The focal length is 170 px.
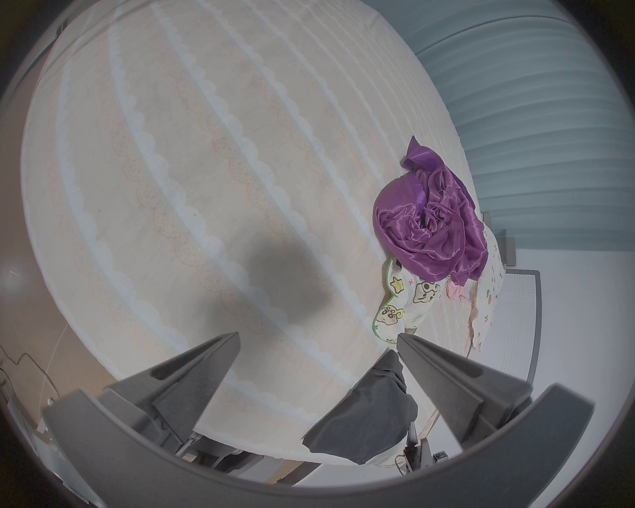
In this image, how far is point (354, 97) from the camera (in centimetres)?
21.3

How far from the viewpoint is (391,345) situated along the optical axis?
0.871 feet

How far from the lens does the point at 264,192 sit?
15.0 cm

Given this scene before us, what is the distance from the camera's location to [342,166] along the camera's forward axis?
199 mm

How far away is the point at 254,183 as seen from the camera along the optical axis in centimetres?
14.5

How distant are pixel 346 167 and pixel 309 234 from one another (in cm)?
10.4

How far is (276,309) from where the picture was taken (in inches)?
6.23

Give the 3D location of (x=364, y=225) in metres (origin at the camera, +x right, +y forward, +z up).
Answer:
(0.064, 0.220, 0.038)

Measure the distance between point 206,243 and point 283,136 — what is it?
132mm

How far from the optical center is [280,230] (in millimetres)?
160

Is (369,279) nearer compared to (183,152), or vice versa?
(183,152)

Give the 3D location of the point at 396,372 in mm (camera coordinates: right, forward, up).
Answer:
(134, 234, -197)

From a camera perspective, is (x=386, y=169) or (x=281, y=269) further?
(x=386, y=169)

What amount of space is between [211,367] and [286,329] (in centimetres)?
10.7

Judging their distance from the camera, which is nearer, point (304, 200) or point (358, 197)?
point (304, 200)

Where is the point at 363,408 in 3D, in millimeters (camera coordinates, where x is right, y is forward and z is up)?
(71, 196, -229)

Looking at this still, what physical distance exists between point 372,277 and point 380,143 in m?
0.215

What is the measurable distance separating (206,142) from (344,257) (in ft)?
0.607

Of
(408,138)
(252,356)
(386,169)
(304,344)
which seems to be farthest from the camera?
(408,138)

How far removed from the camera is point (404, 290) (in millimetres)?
225

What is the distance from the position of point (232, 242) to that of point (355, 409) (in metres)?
0.274

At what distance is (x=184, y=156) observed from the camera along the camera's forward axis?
110mm

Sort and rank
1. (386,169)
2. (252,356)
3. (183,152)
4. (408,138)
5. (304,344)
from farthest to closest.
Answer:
(408,138)
(386,169)
(304,344)
(252,356)
(183,152)
